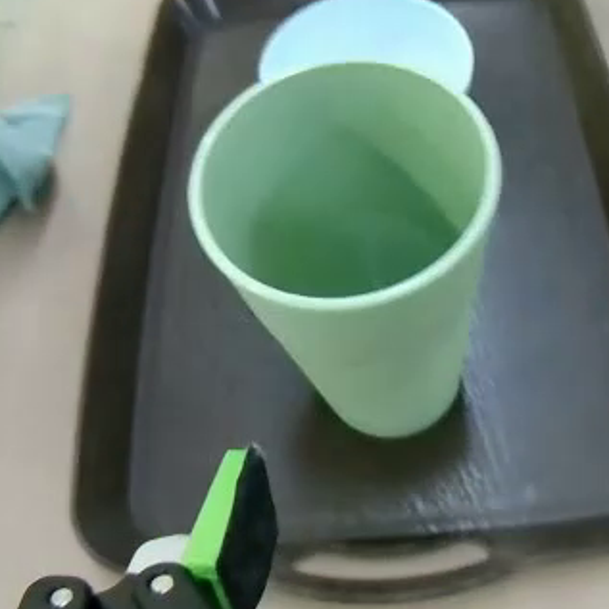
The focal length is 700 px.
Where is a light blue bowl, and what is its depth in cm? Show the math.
Location: (362, 25)
Endpoints: (275, 32), (469, 44)
Apparent span = √((469 - 275)² + (44 - 32)²) = 194 px
Real span ≈ 10.9 cm
Distance from the camera = focal length × real span / apparent span = 700 × 10.9 / 194 = 39.3 cm
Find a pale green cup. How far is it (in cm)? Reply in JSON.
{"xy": [344, 179], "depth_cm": 25.3}
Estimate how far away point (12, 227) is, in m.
0.394
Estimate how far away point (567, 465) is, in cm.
29.7
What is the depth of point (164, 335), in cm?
34.5
